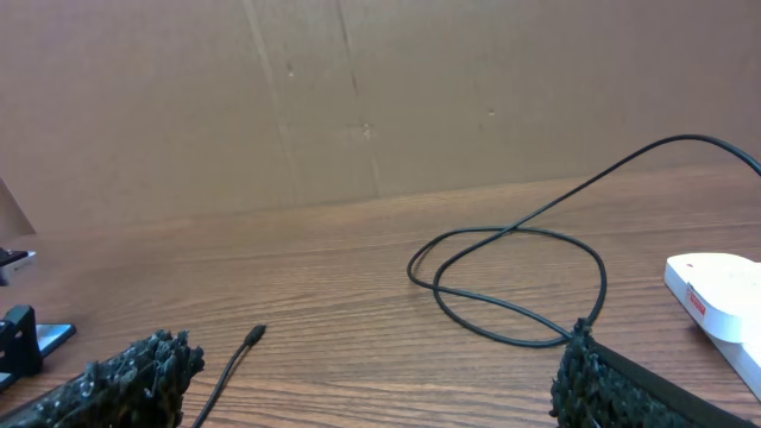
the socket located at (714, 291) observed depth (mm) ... 265
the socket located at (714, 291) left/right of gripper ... right
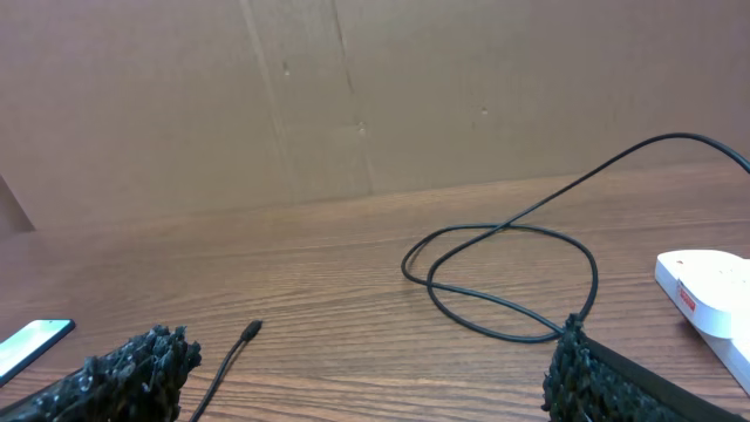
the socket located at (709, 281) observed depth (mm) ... 269
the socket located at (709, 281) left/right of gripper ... right
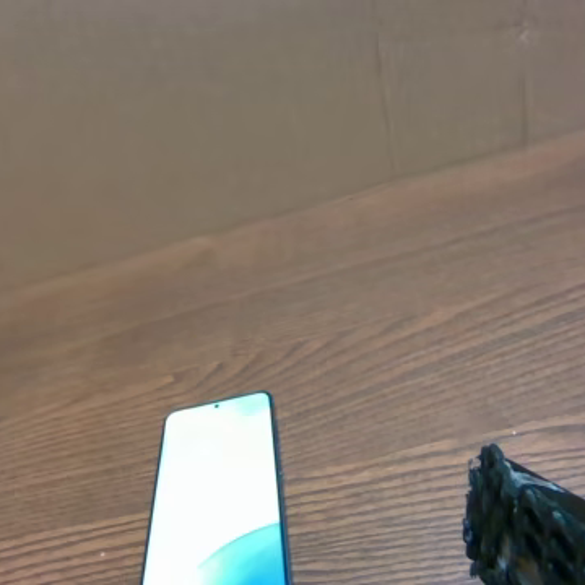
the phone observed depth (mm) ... 296
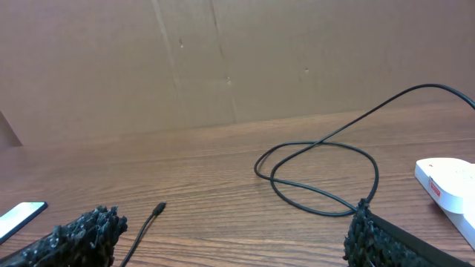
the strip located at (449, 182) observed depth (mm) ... 261
